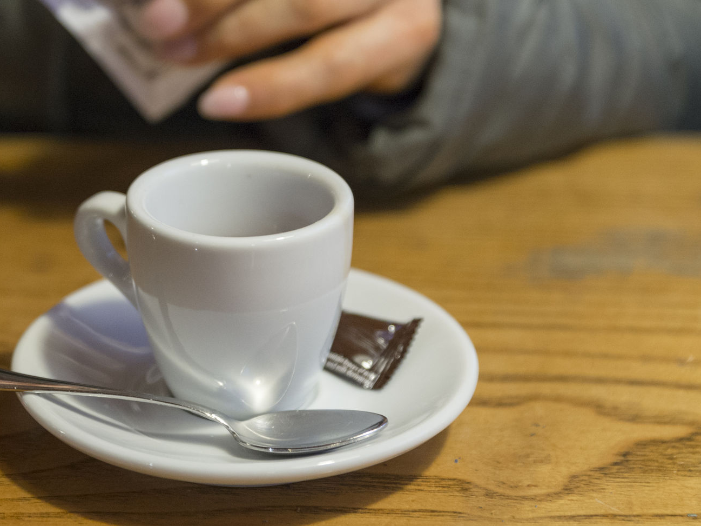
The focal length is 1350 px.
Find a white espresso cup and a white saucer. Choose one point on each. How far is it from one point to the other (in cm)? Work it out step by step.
White espresso cup: pixel (231, 273), depth ≈ 32.2 cm
White saucer: pixel (207, 445), depth ≈ 33.5 cm
Offset across the image ≈ 4.4 cm
Depth offset = 33.5 - 32.2 = 1.3 cm
Distance = √(offset across the image² + depth offset²) = √(4.4² + 1.3²) = 4.6 cm
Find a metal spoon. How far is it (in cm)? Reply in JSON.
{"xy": [245, 430], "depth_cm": 33.0}
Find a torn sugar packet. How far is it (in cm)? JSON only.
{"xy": [115, 35], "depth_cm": 47.5}
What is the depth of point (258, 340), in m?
0.33
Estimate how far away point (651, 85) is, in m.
0.57
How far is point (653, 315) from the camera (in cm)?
41.2
